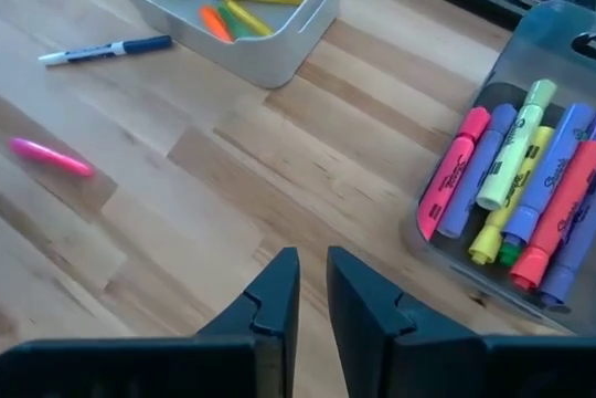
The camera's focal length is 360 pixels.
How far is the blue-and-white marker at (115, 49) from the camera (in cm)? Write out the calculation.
True size: about 13.7 cm
Edge pixels: (39, 60), (171, 41)
Size in pixels = sqrt((171 - 39)^2 + (60 - 41)^2) = 133 px
Depth = focal length * true size / size in pixels = 360 * 13.7 / 133 = 37.1 cm
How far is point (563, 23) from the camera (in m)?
0.246
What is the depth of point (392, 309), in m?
0.067
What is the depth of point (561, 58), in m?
0.270
